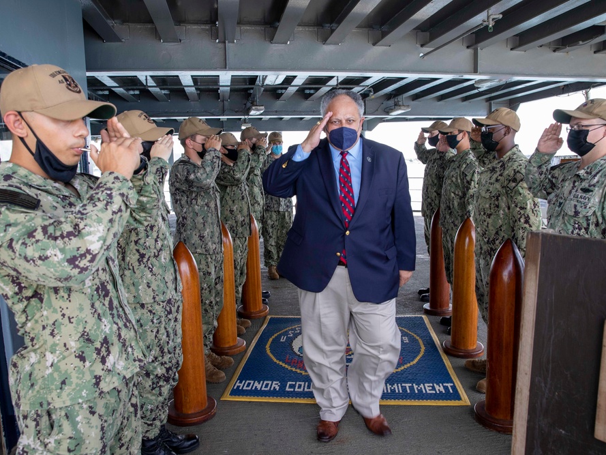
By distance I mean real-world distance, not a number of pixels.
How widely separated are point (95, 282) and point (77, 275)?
216 millimetres

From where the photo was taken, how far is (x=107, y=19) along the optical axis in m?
4.79

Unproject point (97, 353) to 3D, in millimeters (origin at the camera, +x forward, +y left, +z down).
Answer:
(1529, 677, 412)

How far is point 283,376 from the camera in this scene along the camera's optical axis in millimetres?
3650

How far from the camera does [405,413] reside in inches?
121

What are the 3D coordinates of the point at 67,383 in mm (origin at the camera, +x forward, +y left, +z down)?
(1472, 747, 494)

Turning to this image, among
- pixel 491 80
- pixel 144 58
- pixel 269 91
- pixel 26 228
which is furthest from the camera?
pixel 269 91

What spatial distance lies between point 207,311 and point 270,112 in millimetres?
7163

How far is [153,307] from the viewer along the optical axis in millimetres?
2480

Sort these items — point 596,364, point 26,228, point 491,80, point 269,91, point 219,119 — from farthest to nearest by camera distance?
point 219,119 → point 269,91 → point 491,80 → point 26,228 → point 596,364

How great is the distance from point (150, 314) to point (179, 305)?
0.23 meters

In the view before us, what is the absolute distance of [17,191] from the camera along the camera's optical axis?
1335 millimetres

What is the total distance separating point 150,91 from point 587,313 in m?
8.32

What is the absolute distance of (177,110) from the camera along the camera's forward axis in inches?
380

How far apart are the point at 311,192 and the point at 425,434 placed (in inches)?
64.4

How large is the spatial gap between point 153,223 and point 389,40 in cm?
392

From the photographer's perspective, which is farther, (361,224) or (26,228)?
(361,224)

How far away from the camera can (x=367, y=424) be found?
2887mm

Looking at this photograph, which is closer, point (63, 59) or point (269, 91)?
point (63, 59)

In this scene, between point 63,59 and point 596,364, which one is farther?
point 63,59

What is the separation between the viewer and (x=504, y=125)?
3.63 m

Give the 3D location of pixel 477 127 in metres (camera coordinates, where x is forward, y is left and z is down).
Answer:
(4.98, -1.87, -1.07)

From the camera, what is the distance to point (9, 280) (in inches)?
55.0
